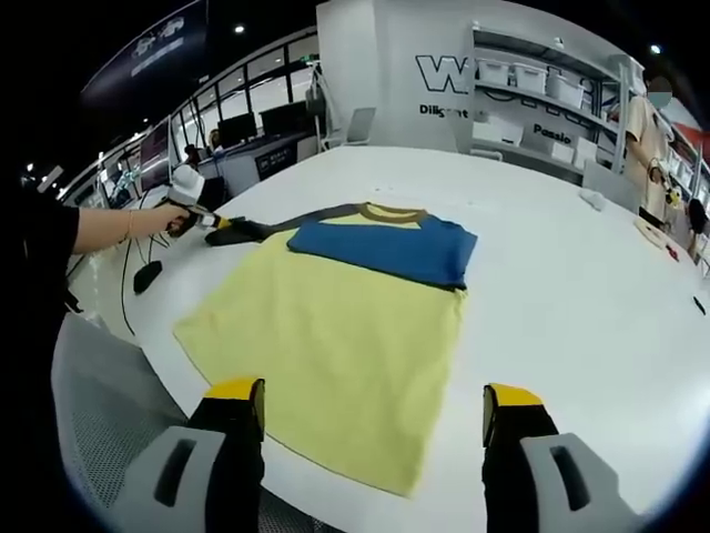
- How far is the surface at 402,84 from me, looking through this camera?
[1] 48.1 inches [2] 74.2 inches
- 2
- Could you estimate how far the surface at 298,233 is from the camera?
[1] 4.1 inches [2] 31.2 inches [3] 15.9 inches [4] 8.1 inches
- 3
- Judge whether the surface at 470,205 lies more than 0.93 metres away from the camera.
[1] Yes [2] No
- 2
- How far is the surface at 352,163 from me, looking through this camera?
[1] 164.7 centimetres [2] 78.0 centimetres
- 2
